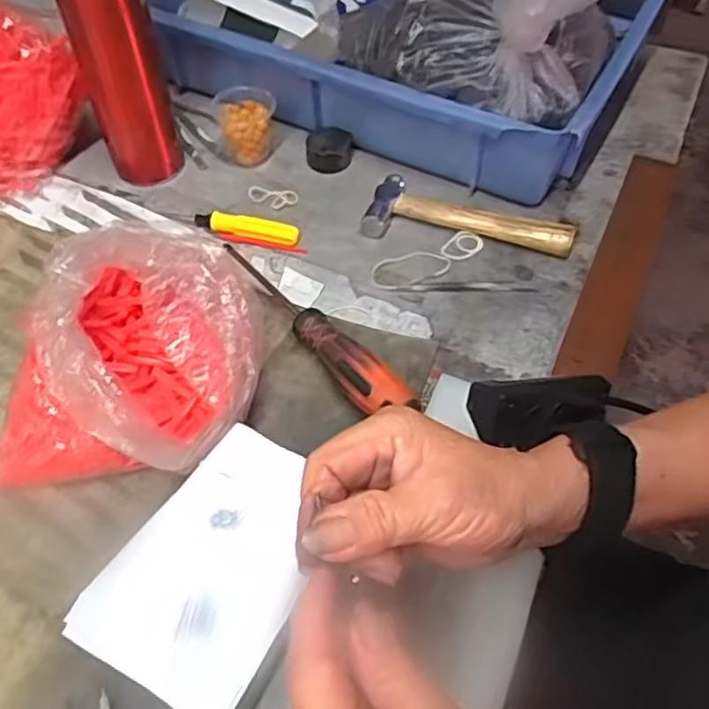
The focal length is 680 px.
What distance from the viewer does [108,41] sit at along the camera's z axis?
47.9 cm

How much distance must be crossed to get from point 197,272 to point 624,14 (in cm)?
50.5

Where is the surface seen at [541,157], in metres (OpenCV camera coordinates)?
(0.142, -0.150, 0.517)

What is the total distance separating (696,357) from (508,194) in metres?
0.846

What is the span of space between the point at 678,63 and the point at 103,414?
625 mm

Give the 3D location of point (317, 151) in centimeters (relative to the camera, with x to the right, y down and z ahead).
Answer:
(-3.1, -17.0, 57.0)

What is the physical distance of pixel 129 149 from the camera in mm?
548

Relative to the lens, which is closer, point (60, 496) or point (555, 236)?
point (60, 496)

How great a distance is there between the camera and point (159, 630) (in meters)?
0.319

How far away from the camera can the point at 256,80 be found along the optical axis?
0.584m

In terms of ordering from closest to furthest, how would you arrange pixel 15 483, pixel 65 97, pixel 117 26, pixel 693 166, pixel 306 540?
pixel 306 540 < pixel 15 483 < pixel 117 26 < pixel 65 97 < pixel 693 166

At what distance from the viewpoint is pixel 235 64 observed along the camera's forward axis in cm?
58.0

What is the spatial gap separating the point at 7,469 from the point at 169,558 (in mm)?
131

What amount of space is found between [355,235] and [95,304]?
20.3 cm

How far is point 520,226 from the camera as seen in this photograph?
51.6cm

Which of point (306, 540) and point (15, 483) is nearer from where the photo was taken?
point (306, 540)

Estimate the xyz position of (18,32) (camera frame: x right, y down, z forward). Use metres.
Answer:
(-0.247, -0.237, 0.500)

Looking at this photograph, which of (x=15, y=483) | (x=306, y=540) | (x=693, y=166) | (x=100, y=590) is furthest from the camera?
(x=693, y=166)

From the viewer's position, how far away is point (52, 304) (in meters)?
0.374

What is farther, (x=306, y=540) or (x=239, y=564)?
(x=239, y=564)

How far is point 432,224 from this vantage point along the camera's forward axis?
530mm

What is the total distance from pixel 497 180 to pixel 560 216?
58mm

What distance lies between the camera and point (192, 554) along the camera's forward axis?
1.119ft
